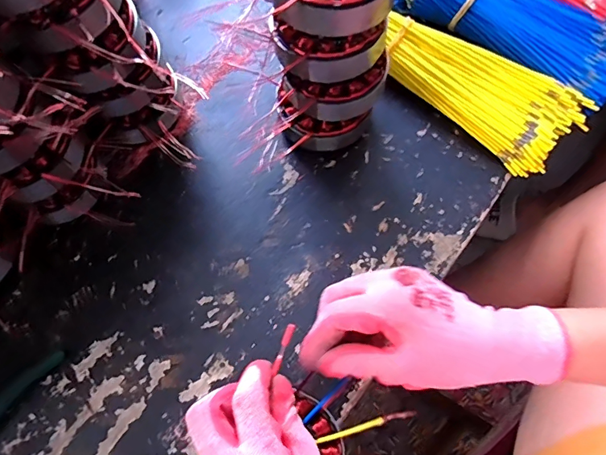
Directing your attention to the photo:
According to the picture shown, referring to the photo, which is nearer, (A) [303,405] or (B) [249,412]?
(B) [249,412]

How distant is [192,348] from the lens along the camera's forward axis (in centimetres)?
35.3

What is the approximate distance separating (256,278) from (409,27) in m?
0.275

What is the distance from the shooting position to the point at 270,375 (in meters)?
0.278

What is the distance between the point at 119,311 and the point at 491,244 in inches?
31.59

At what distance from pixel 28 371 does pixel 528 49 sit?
0.524 m

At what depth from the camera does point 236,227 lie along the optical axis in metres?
0.398

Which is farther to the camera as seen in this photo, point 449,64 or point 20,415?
point 449,64

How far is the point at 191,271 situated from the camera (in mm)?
381

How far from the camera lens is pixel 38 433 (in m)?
0.327

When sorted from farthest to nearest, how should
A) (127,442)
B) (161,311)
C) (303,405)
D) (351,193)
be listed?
1. (351,193)
2. (161,311)
3. (127,442)
4. (303,405)

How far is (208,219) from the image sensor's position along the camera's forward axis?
40.3 cm

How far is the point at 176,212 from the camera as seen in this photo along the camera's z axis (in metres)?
0.405

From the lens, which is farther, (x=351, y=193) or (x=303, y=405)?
(x=351, y=193)

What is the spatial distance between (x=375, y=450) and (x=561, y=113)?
67.2 centimetres

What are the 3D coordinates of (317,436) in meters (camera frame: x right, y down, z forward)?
(0.010, 0.141, 0.288)

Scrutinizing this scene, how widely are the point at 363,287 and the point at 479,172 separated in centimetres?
19.9

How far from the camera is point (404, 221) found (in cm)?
39.2

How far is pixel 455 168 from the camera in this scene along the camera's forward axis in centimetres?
41.5

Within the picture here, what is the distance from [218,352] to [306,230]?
0.424 feet

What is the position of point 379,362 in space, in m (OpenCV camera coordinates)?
(0.047, 0.085, 0.273)

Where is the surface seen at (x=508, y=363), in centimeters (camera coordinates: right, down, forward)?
(12.2, 8.1, 26.0)

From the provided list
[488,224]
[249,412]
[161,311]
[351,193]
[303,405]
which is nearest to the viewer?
[249,412]
